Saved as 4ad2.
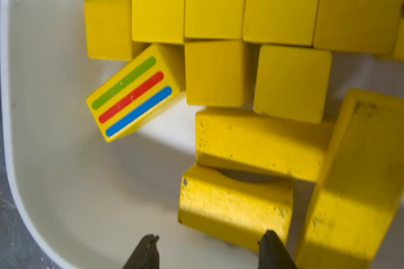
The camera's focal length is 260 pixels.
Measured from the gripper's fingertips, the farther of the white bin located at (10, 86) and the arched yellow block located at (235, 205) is the white bin.
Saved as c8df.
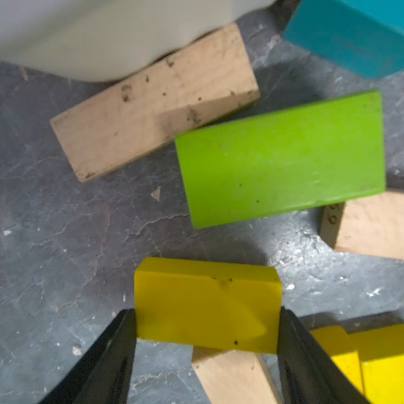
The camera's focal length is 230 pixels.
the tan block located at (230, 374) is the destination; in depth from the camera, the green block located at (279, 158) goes farther
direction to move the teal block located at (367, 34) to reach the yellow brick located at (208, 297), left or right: left
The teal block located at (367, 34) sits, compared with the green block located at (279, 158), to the right in the photo.
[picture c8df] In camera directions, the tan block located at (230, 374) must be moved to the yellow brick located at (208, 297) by 0.4 in to the left, 1.5 in up and 0.5 in back.
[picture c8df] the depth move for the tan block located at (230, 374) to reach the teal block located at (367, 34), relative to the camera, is closer
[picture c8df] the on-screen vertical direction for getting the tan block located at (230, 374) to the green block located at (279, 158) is up
